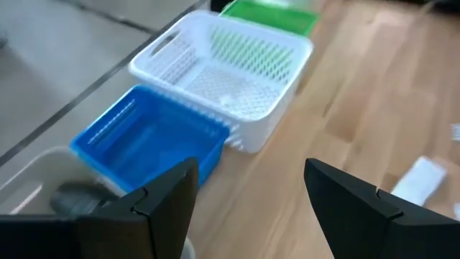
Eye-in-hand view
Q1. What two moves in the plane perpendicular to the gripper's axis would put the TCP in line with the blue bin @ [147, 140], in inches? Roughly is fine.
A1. 5 left / 3 down

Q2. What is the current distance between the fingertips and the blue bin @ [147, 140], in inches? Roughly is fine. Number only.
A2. 10

